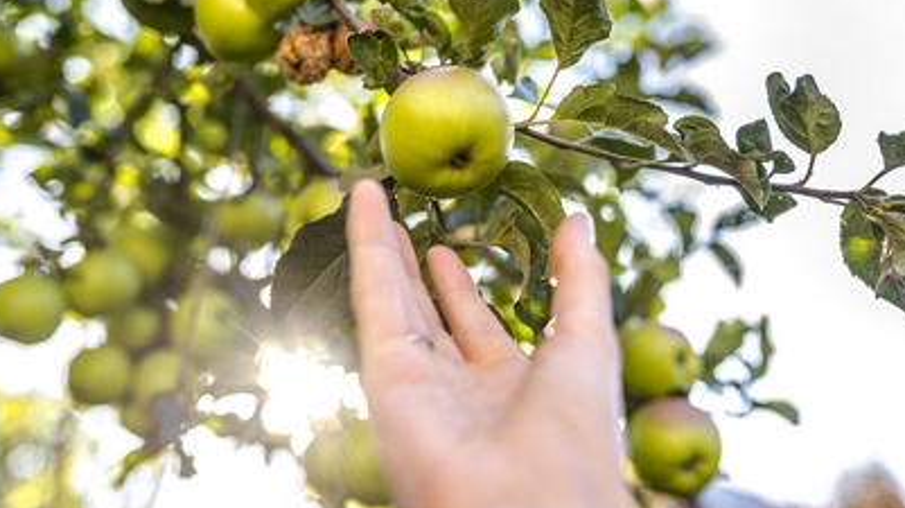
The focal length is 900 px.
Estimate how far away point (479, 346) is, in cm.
43.4
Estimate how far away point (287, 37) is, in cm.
60.2
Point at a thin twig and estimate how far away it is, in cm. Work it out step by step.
Pixel: (689, 170)
Endpoints: (517, 129), (870, 202)
Apparent span = sqrt((870 - 517)^2 + (202 - 129)^2) = 360 px
Real span: about 18.1 cm
Depth = focal length * real span / apparent span = 900 * 18.1 / 360 = 45.3 cm
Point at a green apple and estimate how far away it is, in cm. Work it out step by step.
Pixel: (445, 132)
Endpoints: (387, 165), (504, 102)
Apparent span = sqrt((504 - 387)^2 + (165 - 102)^2) = 133 px
Real span: about 6.5 cm
Depth = focal length * real span / apparent span = 900 * 6.5 / 133 = 44.0 cm
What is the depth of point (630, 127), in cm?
45.4
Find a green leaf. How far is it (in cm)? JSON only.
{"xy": [574, 1], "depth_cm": 44.8}
